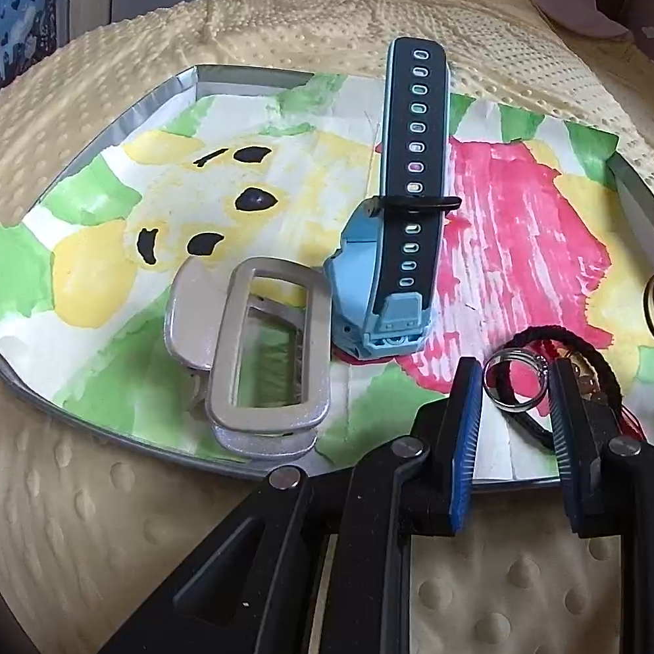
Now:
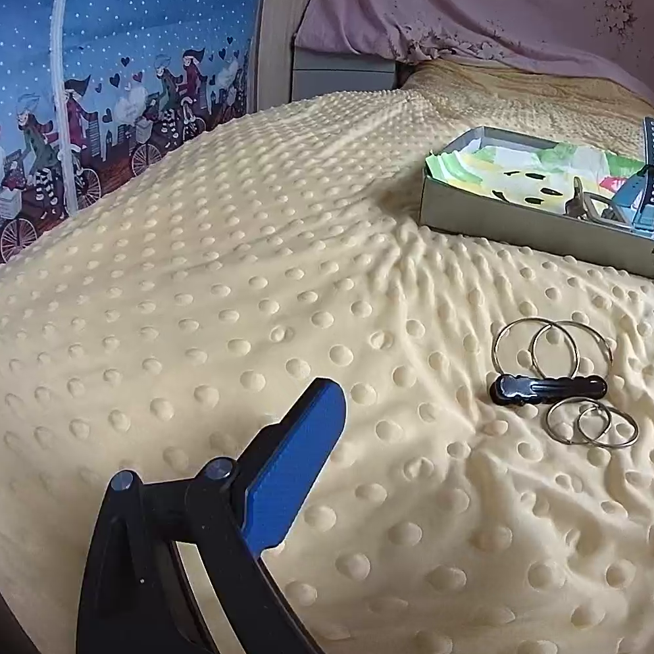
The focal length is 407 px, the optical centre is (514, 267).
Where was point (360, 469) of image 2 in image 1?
out of view
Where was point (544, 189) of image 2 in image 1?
[248, 192]
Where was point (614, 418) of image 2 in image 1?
out of view
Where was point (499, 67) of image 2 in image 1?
out of view
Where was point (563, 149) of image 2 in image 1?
[321, 85]
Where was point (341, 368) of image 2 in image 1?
out of view
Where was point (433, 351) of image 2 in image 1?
out of view
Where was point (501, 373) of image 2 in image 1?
out of view
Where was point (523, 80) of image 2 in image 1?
out of view
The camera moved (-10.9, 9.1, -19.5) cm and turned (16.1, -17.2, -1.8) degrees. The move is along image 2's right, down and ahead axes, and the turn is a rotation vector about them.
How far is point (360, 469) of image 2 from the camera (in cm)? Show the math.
In image 1: out of view, so can't triangulate
Depth ≈ 12.8 cm
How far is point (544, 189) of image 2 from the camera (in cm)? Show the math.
In image 1: (248, 192)
Lens distortion: too large to triangulate
Depth ≈ 40.4 cm
